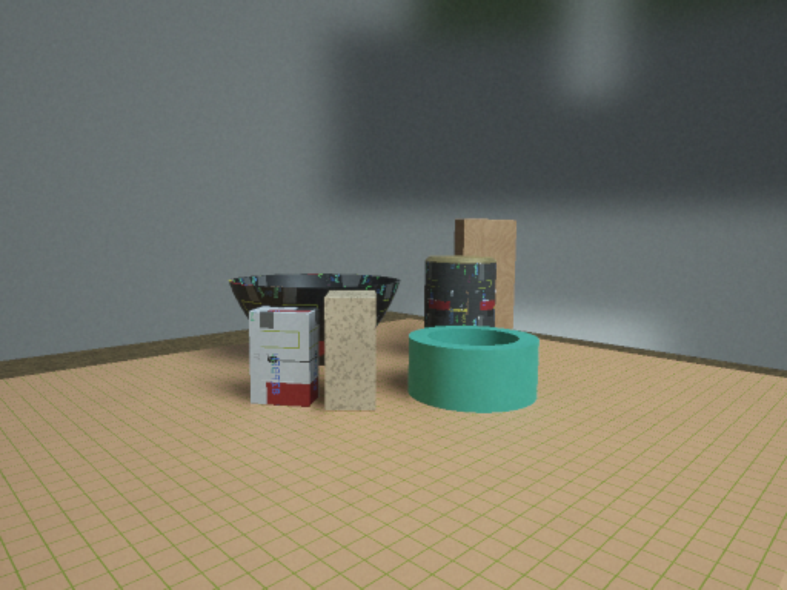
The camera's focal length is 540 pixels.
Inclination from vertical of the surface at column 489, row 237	0°
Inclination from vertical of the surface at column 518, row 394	0°
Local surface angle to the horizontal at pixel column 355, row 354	90°
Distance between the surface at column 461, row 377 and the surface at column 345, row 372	9cm
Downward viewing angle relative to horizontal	6°
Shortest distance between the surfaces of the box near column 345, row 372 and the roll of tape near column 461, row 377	3cm
